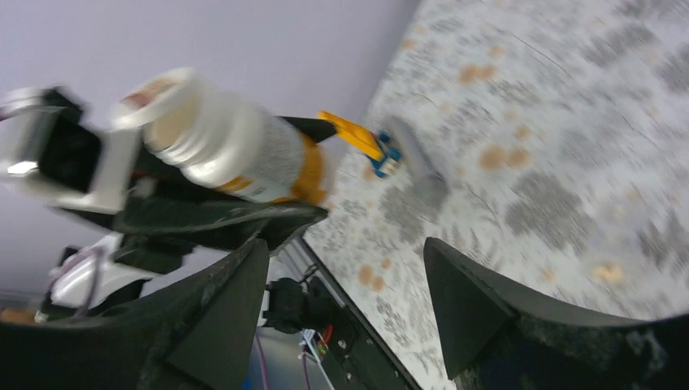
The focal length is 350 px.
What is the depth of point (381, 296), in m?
0.614
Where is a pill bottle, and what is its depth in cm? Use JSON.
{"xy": [237, 150], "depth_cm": 16.6}
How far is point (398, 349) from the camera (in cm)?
54.9
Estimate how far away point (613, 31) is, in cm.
44.4
